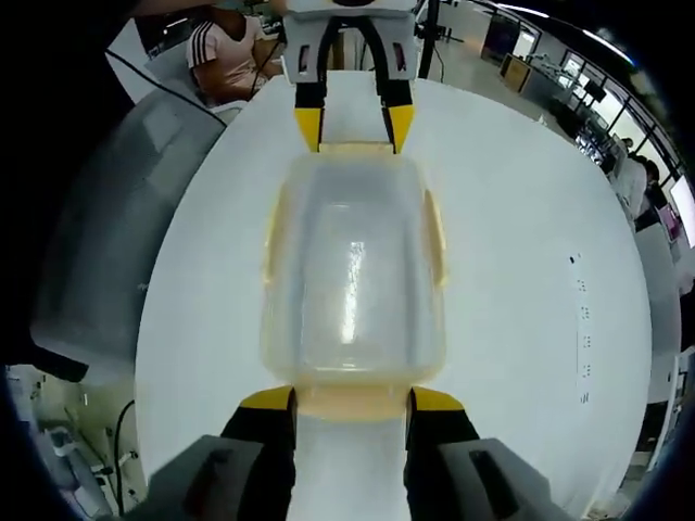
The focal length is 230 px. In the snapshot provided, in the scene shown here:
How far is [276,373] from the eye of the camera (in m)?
0.181

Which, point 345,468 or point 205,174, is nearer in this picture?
point 345,468

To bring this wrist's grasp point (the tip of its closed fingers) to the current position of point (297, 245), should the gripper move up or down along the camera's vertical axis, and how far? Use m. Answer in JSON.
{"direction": "up", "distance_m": 0.083}

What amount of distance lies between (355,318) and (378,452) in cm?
12.8

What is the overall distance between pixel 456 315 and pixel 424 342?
0.167 feet

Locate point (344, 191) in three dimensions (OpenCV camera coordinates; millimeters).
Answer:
(-4, -83, 214)

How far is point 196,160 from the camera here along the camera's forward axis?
0.284 metres

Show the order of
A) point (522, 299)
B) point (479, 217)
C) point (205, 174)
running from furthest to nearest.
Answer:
point (205, 174), point (479, 217), point (522, 299)

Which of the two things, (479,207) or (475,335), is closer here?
(475,335)

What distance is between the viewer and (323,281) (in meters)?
0.190

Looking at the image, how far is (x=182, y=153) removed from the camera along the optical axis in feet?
0.854

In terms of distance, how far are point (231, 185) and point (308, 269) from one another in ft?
0.579

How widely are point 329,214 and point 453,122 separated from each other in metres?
0.327

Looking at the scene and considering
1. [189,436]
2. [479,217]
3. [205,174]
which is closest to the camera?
[189,436]

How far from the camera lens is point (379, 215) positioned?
0.699 feet

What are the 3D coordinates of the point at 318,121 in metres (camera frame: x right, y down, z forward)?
(-0.024, -0.123, 0.149)

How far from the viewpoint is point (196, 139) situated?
0.275 meters

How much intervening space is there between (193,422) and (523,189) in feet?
1.775

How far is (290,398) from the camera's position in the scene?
0.092 m

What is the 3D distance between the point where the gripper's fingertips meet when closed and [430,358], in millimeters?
82

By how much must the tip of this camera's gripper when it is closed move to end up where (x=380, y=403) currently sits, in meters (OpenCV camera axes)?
(0.006, 0.013, -0.019)

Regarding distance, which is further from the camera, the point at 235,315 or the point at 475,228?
the point at 475,228

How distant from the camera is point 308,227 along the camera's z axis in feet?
0.687

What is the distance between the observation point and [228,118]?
54.2 centimetres

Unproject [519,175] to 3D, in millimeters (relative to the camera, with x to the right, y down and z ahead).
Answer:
(291, -172, 280)

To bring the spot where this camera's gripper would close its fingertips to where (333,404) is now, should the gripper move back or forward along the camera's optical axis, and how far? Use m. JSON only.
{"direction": "back", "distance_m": 0.019}

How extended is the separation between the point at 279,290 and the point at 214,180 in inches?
8.14
